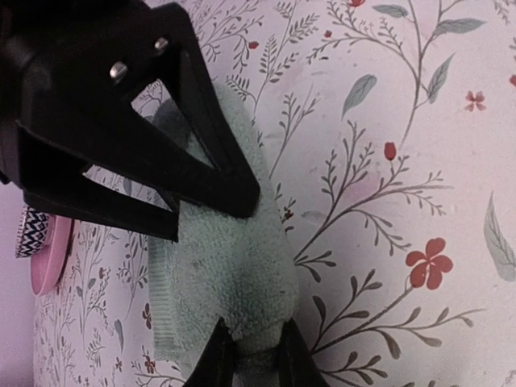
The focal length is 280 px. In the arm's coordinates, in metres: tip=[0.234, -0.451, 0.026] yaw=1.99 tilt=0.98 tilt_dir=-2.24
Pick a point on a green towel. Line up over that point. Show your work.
Green towel: at (228, 269)
Going straight down, the gripper lands at: (256, 328)
Offset right in the picture ≈ 0.003 m
Offset up in the picture ≈ 0.021 m
Picture right, in the arm's axes = (cos(yaw), sin(yaw)) = (cos(1.99), sin(1.99)) = (-0.407, 0.913)
Picture up, in the arm's axes = (-sin(yaw), cos(yaw)) = (-0.913, -0.407)
Move = offset right * picture right + offset up * picture up = 0.003 * (-0.407, 0.913) + 0.021 * (-0.913, -0.407) = (-0.020, -0.006) m
Goal = tip + move = (0.234, -0.451) + (-0.020, -0.006) = (0.214, -0.457) m
Distance to move = sqrt((-0.020)^2 + (-0.006)^2) = 0.021 m
Already lined up (within 0.02 m)? 0.021 >= 0.02, so no
